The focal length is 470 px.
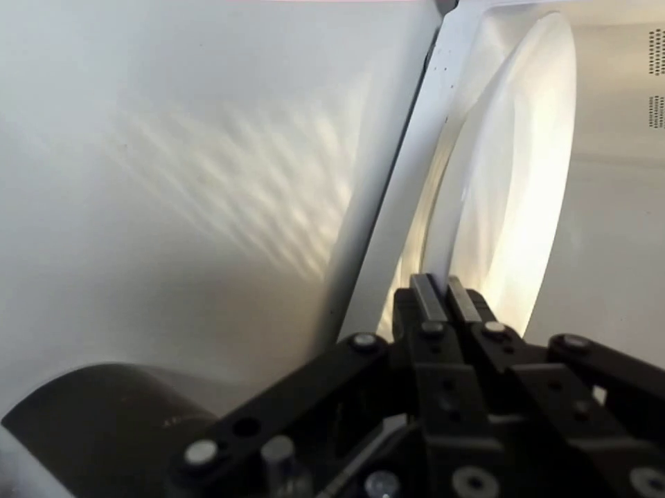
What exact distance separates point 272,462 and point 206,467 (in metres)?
0.011

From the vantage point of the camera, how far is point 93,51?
18.1 cm

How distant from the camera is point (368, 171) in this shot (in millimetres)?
336

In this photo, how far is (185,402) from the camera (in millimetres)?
193

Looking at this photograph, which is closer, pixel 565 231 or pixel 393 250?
pixel 393 250

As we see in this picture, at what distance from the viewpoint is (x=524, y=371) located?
10.0 cm

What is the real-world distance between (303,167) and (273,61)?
62 mm

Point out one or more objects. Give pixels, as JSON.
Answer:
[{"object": "plate", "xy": [532, 153]}]

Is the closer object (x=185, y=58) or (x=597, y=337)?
(x=185, y=58)

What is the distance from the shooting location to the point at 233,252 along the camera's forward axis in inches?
10.07

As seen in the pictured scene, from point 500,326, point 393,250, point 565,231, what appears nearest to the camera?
point 500,326

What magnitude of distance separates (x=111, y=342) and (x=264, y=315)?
9.2 centimetres

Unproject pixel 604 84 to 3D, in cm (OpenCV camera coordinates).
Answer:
(23.0, -13.9, 39.6)

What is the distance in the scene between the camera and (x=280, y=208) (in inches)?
10.87

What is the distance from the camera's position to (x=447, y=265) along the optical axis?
0.170 metres

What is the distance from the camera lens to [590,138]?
0.483 meters

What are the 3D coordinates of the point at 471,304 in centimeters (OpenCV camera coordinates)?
(4.3, 1.7, 14.5)

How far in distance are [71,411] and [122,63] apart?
136 millimetres
